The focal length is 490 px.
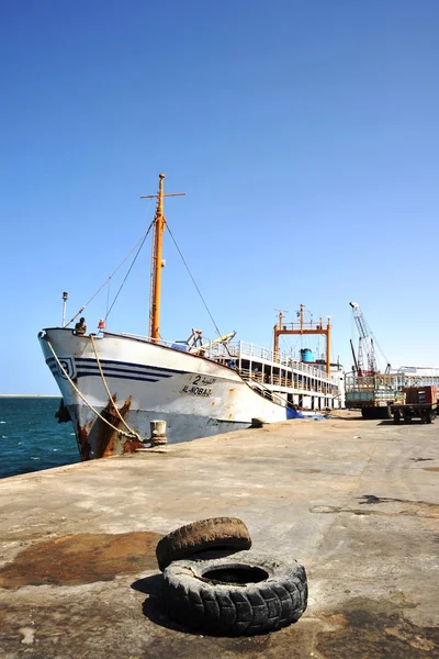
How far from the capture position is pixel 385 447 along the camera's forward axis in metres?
13.2

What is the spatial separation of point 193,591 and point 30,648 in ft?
3.17

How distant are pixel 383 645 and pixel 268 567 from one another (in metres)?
0.95

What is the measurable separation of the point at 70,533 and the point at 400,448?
1022cm

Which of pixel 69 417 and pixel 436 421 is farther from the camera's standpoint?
pixel 436 421

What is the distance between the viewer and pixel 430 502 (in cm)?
645

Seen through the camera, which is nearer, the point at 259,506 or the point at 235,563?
the point at 235,563

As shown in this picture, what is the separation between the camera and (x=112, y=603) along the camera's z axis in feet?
10.9

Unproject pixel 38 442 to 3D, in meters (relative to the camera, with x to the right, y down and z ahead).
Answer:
(-15.87, 9.89, 43.03)

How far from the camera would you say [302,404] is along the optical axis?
3519cm

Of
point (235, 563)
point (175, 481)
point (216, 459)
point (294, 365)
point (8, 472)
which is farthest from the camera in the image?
point (294, 365)

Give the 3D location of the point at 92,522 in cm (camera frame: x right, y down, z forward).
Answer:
(-139, 211, 538)

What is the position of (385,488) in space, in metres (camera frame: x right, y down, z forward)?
(2.55, 2.43, 7.50)

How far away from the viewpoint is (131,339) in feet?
55.1

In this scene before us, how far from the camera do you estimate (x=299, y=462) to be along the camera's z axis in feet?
33.8

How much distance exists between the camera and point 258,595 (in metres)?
3.02

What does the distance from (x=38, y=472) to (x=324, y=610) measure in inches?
272

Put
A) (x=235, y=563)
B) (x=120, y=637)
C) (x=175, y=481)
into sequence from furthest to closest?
(x=175, y=481) → (x=235, y=563) → (x=120, y=637)

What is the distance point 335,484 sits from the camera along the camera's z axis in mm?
7766

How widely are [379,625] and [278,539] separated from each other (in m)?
1.86

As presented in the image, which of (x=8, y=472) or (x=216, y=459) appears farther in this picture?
(x=8, y=472)

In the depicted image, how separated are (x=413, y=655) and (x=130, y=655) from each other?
1546 millimetres

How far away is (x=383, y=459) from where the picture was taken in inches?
425
